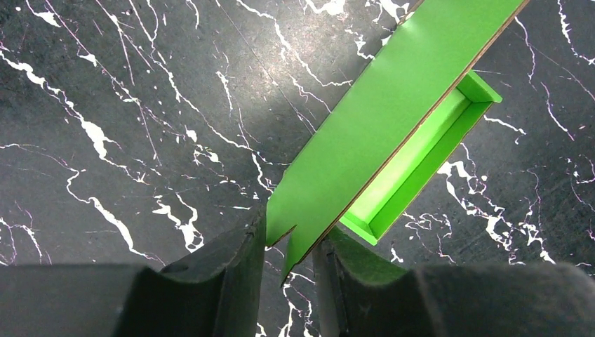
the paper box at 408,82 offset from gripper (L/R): 0.046 meters right
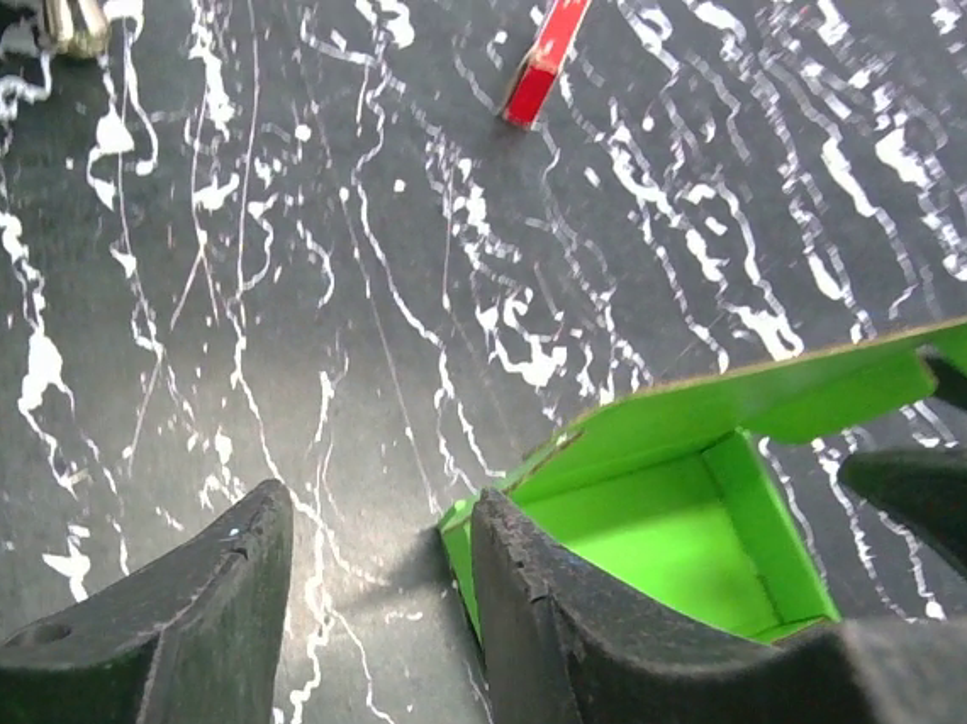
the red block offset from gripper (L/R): 0.072 meters right
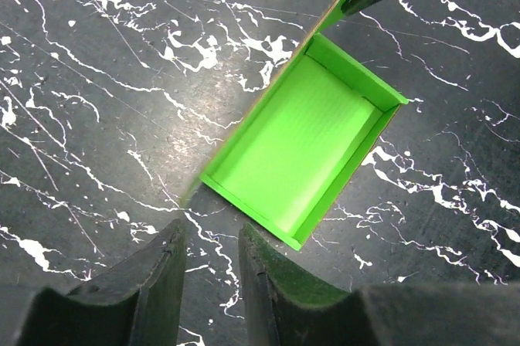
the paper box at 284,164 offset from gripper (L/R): 0.053 meters right
